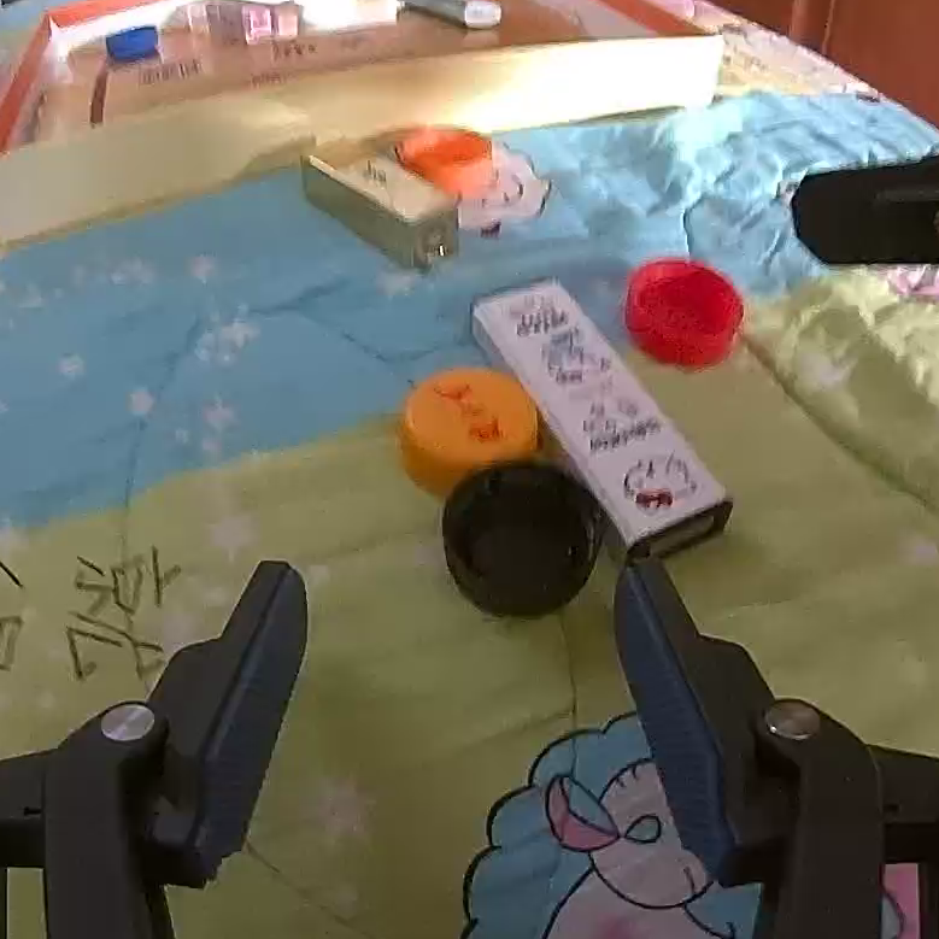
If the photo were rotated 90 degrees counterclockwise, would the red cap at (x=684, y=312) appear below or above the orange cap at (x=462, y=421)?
Above.
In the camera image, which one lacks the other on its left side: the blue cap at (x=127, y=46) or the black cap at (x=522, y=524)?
The blue cap.
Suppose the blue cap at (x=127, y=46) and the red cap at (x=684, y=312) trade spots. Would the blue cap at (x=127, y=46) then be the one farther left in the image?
No.
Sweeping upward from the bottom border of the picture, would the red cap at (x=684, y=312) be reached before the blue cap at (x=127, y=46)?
Yes.
